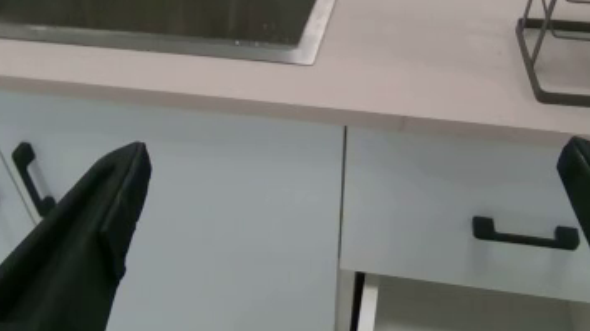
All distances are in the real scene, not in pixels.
The distance of pixel <337, 73> from pixel <149, 96> is about 0.17 metres.
The real-world distance between pixel <272, 166> and pixel <125, 55> is approximately 0.18 metres.
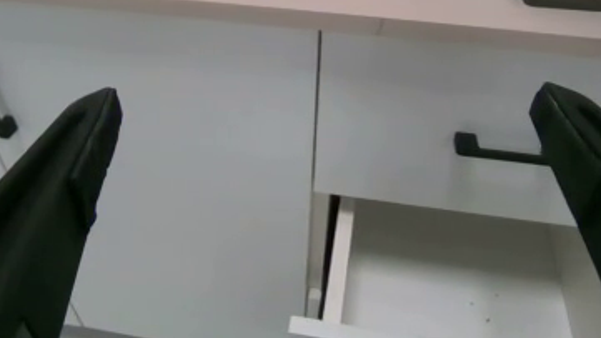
The distance of pixel <348, 178> from pixel <263, 129> is about 0.10 metres.
The real-world distance between pixel <463, 270> and pixel <60, 55> is approximately 0.55 metres.
